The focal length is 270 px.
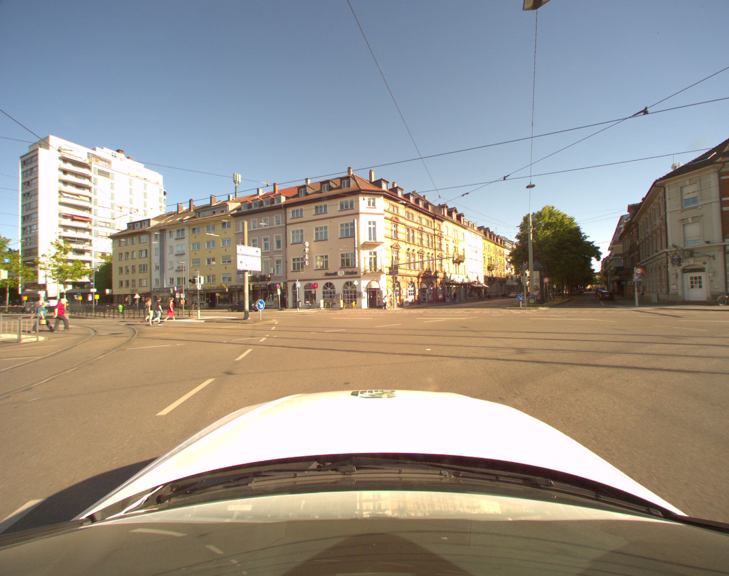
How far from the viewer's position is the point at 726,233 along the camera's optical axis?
21650 mm

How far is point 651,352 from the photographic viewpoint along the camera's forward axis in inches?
238

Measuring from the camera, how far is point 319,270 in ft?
119

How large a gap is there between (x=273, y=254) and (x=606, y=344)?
38.3 meters

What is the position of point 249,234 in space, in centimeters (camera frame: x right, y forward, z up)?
(-1802, 4101, 767)

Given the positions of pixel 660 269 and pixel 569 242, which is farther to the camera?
pixel 569 242

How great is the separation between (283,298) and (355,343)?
33.2 m

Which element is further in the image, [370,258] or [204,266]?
[204,266]

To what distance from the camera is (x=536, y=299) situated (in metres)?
29.9

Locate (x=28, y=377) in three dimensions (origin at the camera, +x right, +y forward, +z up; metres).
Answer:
(-7.03, 5.62, -1.84)

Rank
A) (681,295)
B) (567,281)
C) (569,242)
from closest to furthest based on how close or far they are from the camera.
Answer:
1. (681,295)
2. (569,242)
3. (567,281)

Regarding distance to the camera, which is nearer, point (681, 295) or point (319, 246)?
point (681, 295)

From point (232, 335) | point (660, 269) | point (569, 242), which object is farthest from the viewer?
point (569, 242)

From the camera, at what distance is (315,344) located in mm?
8229

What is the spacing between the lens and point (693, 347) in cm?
636

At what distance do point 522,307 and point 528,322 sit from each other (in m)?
14.3

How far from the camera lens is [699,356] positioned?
18.4 ft

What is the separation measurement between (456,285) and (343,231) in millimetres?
26688

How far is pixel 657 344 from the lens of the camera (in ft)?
22.2

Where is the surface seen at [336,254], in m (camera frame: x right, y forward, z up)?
(-4.33, 35.30, 4.11)

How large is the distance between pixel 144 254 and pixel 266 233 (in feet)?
96.8

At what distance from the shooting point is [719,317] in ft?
42.4

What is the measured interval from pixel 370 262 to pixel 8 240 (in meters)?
89.6
